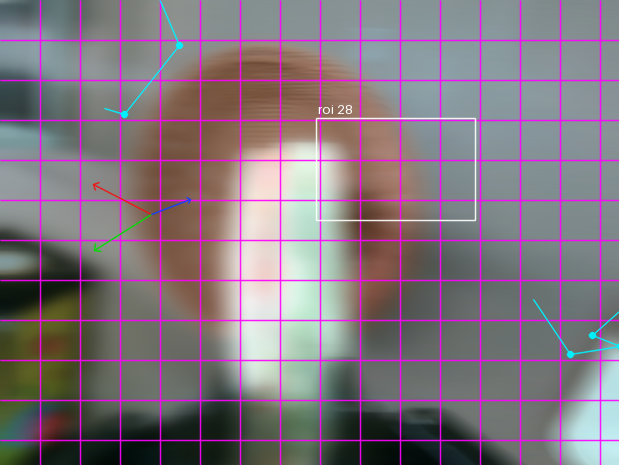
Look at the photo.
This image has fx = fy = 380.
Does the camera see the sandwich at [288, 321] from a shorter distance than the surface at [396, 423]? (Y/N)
N.

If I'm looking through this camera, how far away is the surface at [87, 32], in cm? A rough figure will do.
43 cm from the camera.

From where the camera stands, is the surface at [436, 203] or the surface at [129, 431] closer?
That's the surface at [129, 431].

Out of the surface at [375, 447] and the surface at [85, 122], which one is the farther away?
The surface at [85, 122] is more distant.

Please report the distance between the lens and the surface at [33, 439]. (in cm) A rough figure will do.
Maybe 50 cm.

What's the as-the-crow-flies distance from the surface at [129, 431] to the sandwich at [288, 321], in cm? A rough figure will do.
It comes to 6 cm.

